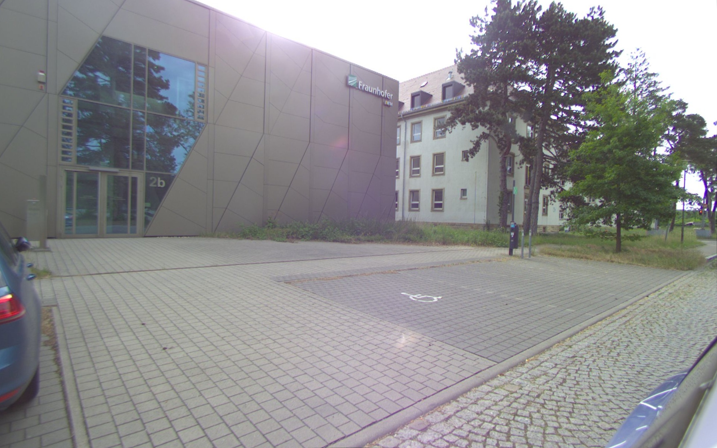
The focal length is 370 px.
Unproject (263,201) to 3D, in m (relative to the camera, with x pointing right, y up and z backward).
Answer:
(-4.70, 1.06, -18.31)

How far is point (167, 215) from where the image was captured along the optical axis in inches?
607

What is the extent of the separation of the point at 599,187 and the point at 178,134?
35787 millimetres

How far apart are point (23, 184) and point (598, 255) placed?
21.7 metres

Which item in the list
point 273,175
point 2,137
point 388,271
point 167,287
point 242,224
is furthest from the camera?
point 273,175

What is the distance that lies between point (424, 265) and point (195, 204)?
1061cm

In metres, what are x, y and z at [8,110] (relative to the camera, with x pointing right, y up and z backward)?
(-11.58, 3.62, -12.07)

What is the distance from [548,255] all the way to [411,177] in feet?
77.7

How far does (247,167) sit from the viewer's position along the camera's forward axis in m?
17.7

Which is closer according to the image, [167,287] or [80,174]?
[167,287]

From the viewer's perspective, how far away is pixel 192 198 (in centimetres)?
1606

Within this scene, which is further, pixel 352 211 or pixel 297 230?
pixel 352 211

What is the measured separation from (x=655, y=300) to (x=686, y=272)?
6.53 metres

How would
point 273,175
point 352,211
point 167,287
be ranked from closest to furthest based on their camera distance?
point 167,287 → point 273,175 → point 352,211

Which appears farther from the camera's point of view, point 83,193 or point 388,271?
point 83,193

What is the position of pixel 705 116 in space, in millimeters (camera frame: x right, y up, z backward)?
(46133, 13673, -49783)

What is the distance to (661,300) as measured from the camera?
25.6ft

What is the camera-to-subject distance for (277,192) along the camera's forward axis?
18.9 m

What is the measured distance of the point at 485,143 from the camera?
32.8m

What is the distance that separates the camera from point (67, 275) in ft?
24.0

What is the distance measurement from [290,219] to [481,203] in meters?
19.9

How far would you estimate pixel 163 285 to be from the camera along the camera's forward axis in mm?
6767

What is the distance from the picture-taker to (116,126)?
3419 centimetres
